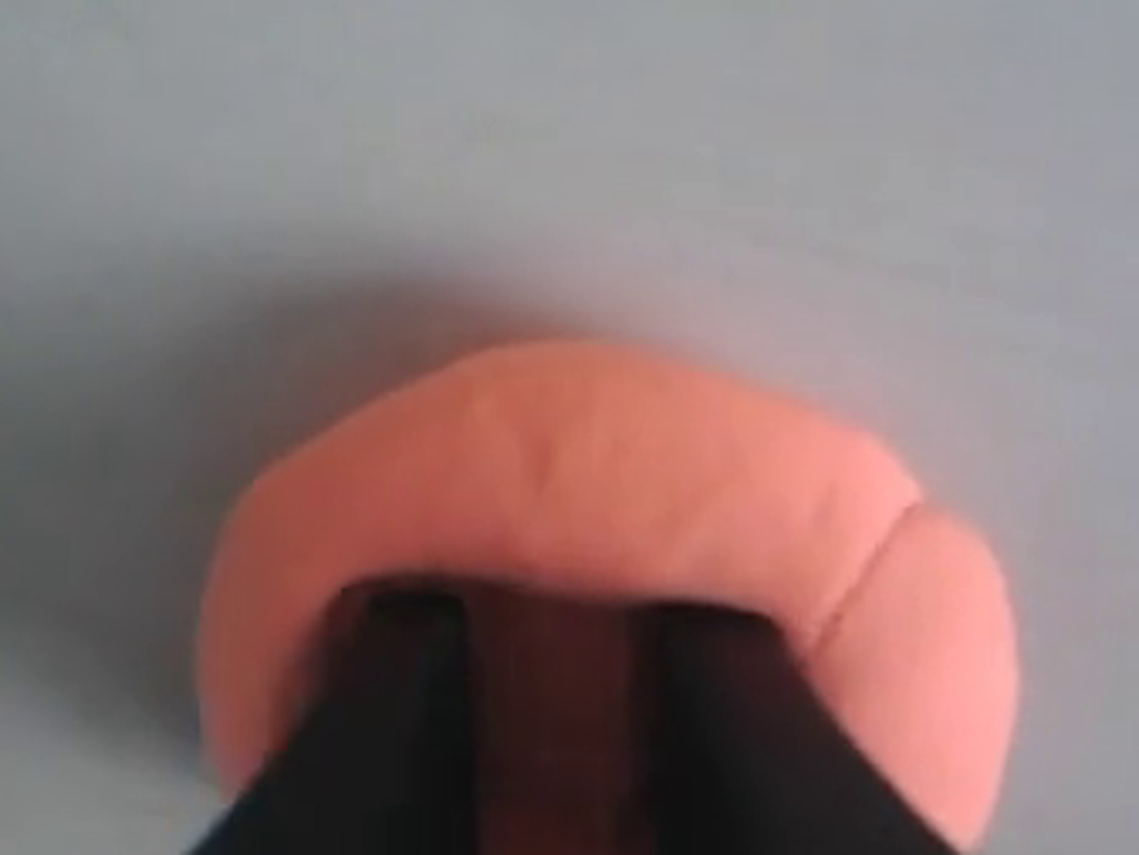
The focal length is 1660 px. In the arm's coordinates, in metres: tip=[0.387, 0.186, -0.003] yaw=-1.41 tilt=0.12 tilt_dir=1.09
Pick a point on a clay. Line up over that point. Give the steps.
Clay: pixel (593, 457)
Spot straight below the gripper: (574, 717)
Error right in the picture: about 0.001 m
Error up in the picture: about 0.021 m
Picture right, in the arm's axes = (cos(yaw), sin(yaw)) = (cos(-1.41), sin(-1.41)) = (0.160, -0.987)
Picture up, in the arm's axes = (-sin(yaw), cos(yaw)) = (0.987, 0.160)
Move = error right * picture right + error up * picture up = 0.001 * (0.160, -0.987) + 0.021 * (0.987, 0.160) = (0.021, 0.002) m
Goal = tip + move = (0.387, 0.186) + (0.021, 0.002) = (0.408, 0.188) m
Length of the move = sqrt(0.021^2 + 0.002^2) = 0.021 m
Lined up already (within 0.02 m)? 0.021 >= 0.02, so no
